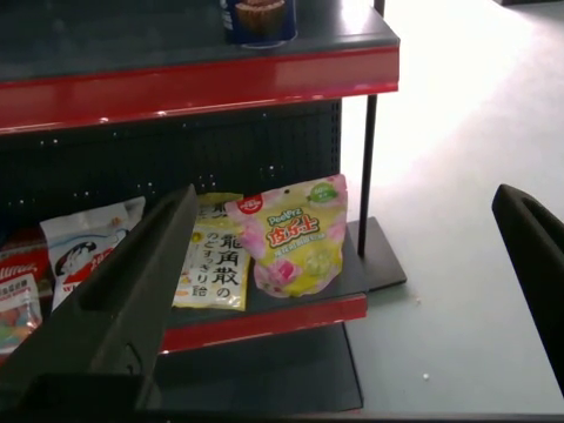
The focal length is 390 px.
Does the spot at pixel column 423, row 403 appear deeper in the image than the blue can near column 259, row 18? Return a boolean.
True
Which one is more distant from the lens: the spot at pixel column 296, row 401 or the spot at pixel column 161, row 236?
The spot at pixel column 296, row 401.
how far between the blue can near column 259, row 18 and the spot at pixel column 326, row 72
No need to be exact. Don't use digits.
Seventy-two millimetres.
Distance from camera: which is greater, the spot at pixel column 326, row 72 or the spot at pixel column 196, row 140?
The spot at pixel column 196, row 140.
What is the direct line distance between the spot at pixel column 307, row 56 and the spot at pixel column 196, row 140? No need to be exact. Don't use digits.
Four hundred seventy-seven millimetres.
